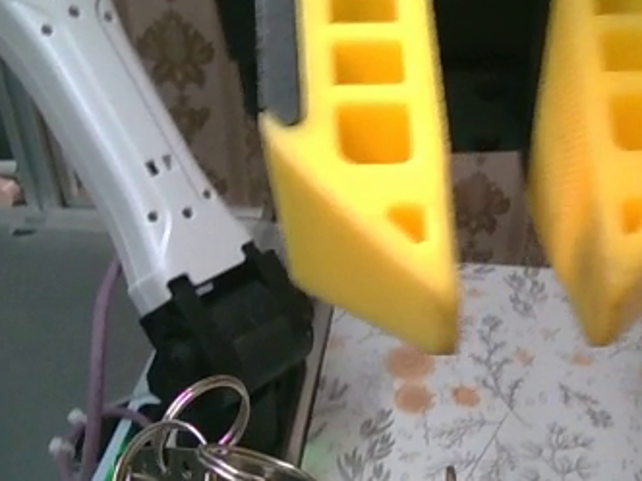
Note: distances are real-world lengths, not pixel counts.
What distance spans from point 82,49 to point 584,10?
0.352m

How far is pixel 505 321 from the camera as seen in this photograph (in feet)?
2.044

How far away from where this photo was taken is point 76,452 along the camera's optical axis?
52.1 cm

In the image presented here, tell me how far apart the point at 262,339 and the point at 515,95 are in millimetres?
284

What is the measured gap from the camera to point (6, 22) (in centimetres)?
41.6

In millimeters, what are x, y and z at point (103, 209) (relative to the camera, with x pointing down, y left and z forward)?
(-16, 114, 430)

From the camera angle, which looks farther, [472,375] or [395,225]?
[472,375]

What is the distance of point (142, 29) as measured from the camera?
69.4 centimetres

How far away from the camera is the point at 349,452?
20.17 inches

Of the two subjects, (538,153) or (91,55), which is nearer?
(538,153)

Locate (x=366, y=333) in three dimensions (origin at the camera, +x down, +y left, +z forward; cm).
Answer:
(7.6, -3.8, 61.8)

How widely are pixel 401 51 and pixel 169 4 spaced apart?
60.5 centimetres

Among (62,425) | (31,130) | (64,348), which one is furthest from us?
(31,130)

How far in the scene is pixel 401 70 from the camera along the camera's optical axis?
0.381 ft

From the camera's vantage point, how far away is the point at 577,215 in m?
0.106

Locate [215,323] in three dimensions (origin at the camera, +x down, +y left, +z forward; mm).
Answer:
(45, 55, 415)

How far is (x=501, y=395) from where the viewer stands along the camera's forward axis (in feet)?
1.802

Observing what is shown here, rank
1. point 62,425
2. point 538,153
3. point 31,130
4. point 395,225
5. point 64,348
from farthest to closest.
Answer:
point 31,130
point 64,348
point 62,425
point 538,153
point 395,225

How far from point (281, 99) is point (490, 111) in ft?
0.235

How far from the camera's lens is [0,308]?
2.170 feet

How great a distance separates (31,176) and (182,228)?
0.405 meters

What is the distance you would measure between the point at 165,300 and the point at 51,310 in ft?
0.916

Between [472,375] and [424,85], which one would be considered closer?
[424,85]
